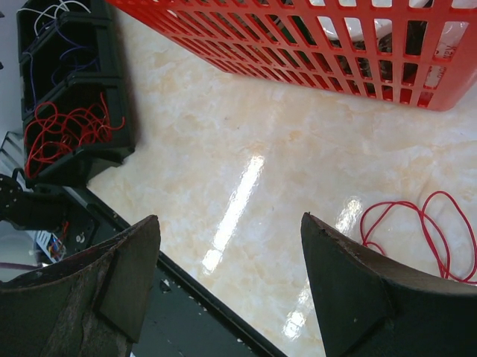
Operator: Is the gripper going to be short of the basket at pixel (273, 40) even after moving 27 centimeters in the direction it points? Return a boolean.
Robot: False
Operator: Identify whether the basket at pixel (273, 40) is left or right of the gripper in the image.
Robot: Right.
